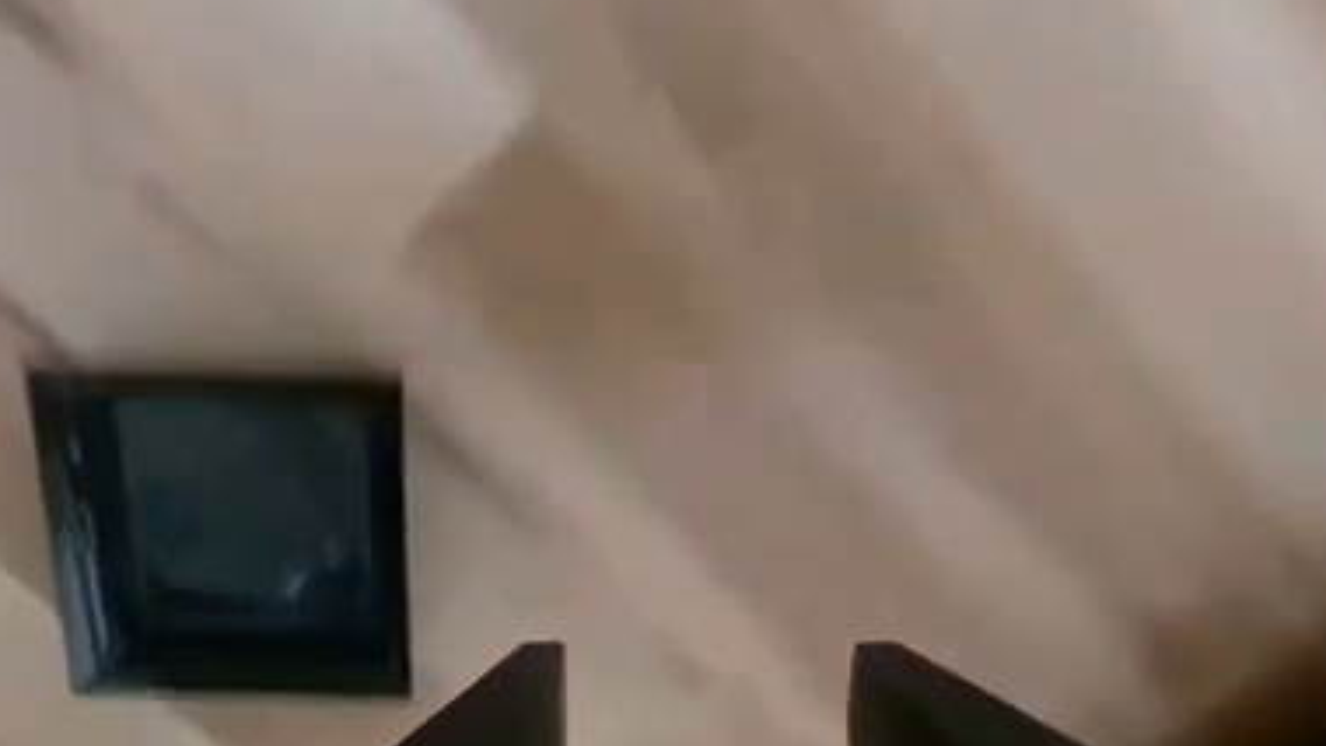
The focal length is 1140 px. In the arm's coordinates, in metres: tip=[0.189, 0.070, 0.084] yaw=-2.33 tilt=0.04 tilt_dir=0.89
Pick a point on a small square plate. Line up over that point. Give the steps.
Small square plate: pixel (232, 534)
Where the gripper would land: (699, 389)
Offset right in the picture ~ -0.088 m
Offset up in the picture ~ -0.030 m
Picture right, in the arm's axes = (cos(yaw), sin(yaw)) = (cos(-2.33), sin(-2.33)) = (-0.688, -0.725)
Picture up, in the arm's axes = (-sin(yaw), cos(yaw)) = (0.725, -0.688)
Move = offset right * picture right + offset up * picture up = -0.088 * (-0.688, -0.725) + (-0.030) * (0.725, -0.688) = (0.039, 0.084) m
Goal = tip + move = (0.189, 0.070) + (0.039, 0.084) = (0.228, 0.154) m
Length of the move = sqrt(0.039**2 + 0.084**2) = 0.093 m
Lined up before moving (within 0.02 m)? 0.093 >= 0.02, so no
